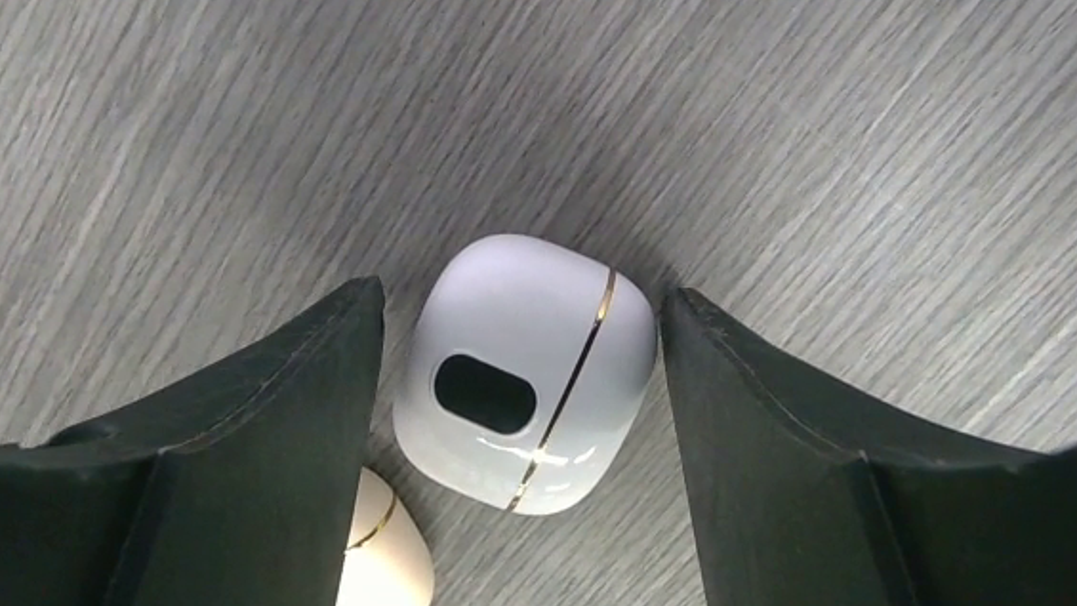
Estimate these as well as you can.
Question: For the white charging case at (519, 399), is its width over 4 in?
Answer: No.

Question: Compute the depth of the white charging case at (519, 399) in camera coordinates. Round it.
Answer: Its depth is about 5 in.

